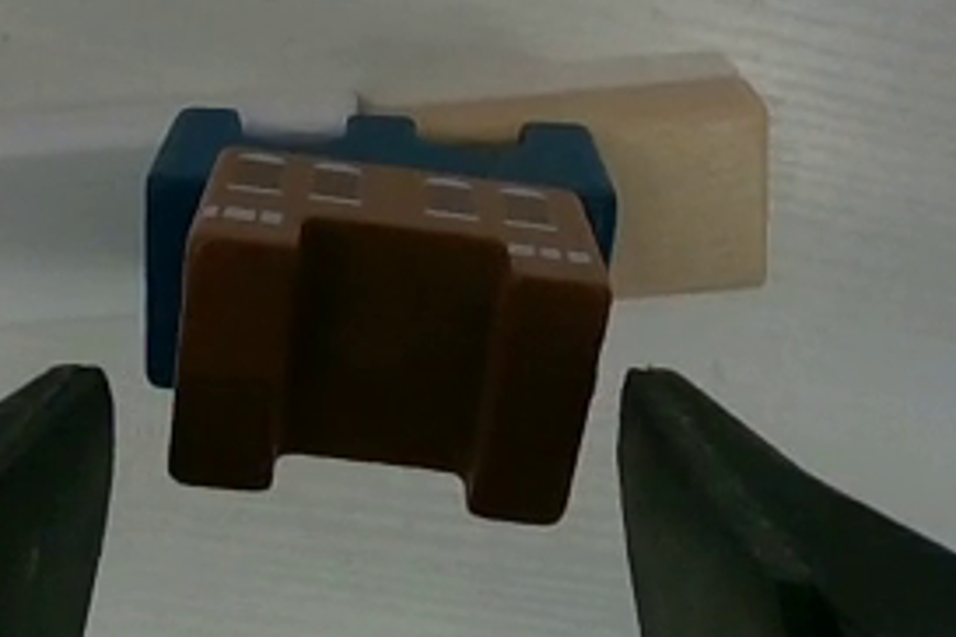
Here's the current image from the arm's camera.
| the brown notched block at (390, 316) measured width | 4.4 cm. |
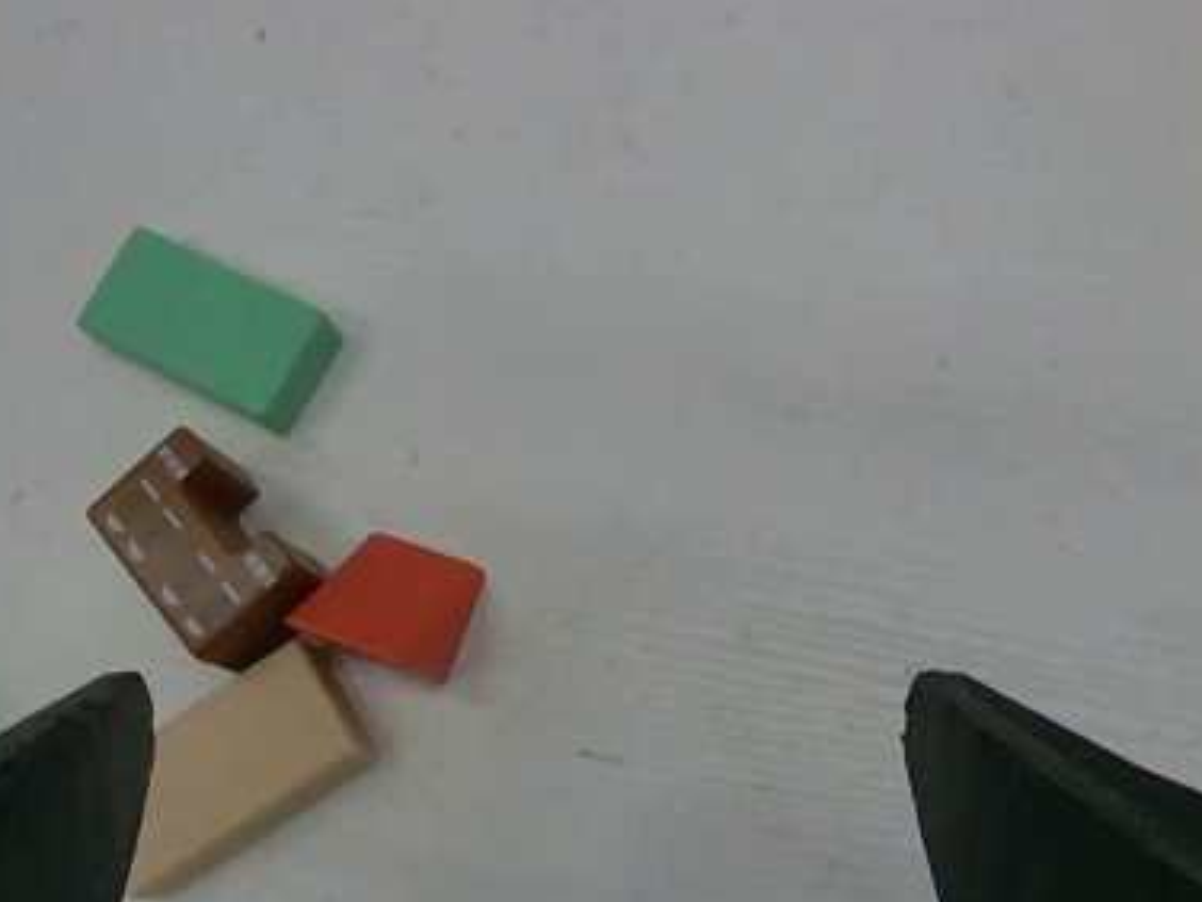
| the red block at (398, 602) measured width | 3.2 cm. |
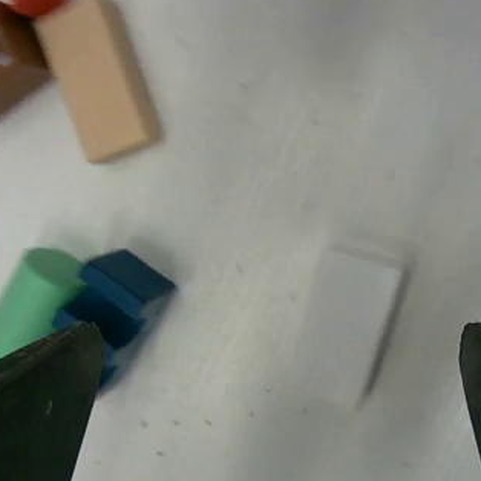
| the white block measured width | 3.5 cm. |
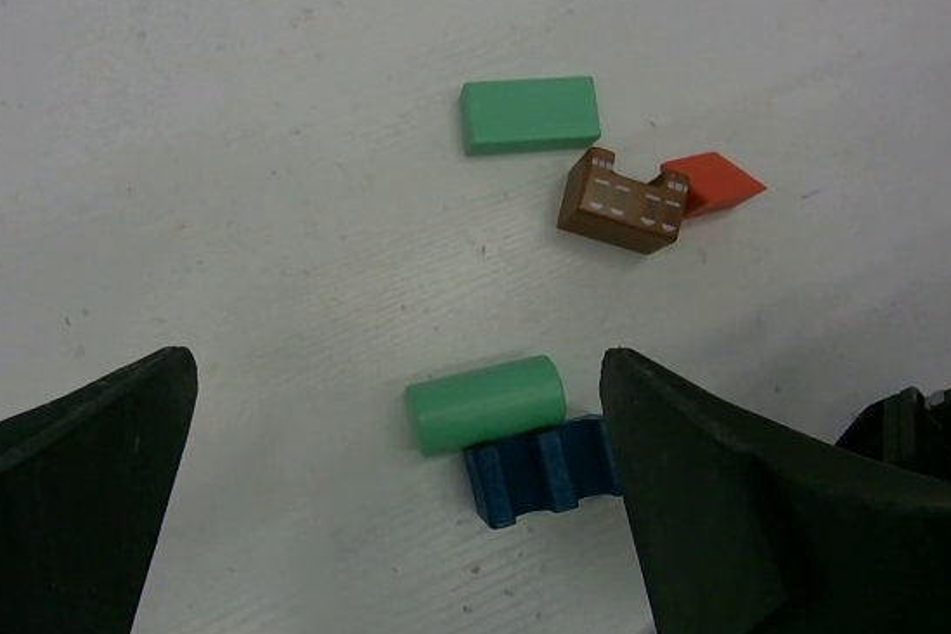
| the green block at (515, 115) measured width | 3.1 cm. |
